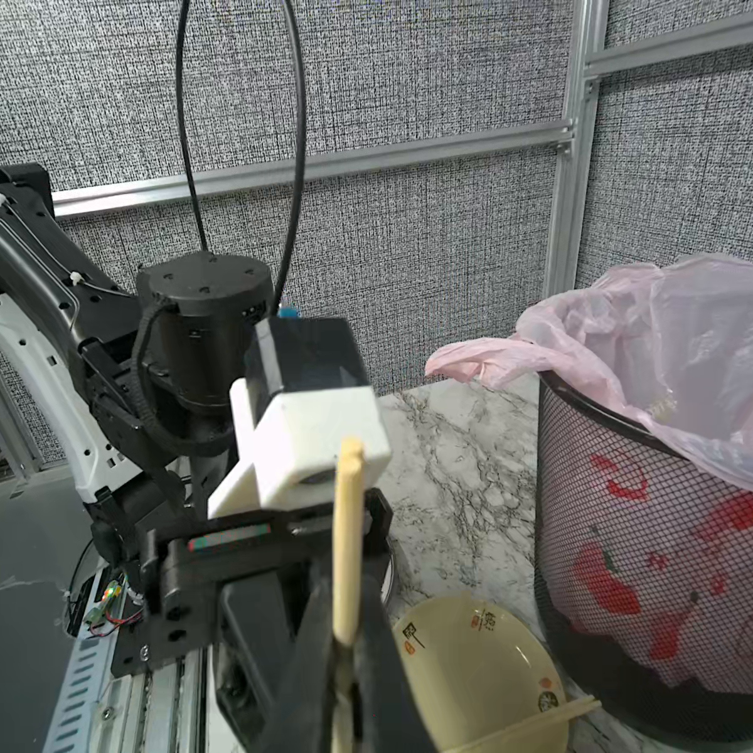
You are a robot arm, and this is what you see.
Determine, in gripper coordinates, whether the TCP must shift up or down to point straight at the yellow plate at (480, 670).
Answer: Move the gripper down.
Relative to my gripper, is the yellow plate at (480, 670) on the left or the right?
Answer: For the yellow plate at (480, 670), it's right.
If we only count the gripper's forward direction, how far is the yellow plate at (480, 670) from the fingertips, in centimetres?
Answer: The yellow plate at (480, 670): 16.7 cm.
